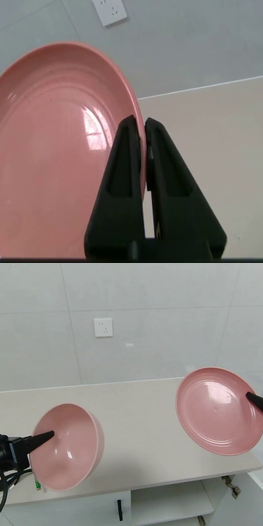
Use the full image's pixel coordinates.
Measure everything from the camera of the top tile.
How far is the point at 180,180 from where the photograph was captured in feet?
0.28

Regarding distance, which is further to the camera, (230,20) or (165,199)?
(230,20)

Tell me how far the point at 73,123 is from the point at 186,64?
0.63m

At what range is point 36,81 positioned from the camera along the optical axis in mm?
172

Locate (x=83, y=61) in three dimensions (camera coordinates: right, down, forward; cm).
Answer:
(-3.1, -4.5, 15.3)

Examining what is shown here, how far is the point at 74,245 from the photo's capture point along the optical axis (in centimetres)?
13.7

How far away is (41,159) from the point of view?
163mm

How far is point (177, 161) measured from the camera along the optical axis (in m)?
0.09

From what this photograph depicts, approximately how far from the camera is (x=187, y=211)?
0.07m

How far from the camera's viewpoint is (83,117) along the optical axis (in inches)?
6.11

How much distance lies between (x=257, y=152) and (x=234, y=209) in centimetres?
13.2

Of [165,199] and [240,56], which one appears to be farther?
[240,56]

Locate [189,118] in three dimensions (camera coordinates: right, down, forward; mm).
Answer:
(152, -33, 638)

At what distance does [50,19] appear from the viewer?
0.73 metres

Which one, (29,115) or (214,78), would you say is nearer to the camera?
(29,115)

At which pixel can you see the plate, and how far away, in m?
[45,139], 0.165 m

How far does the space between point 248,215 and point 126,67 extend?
1.882 ft

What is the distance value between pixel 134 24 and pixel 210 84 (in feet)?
0.94
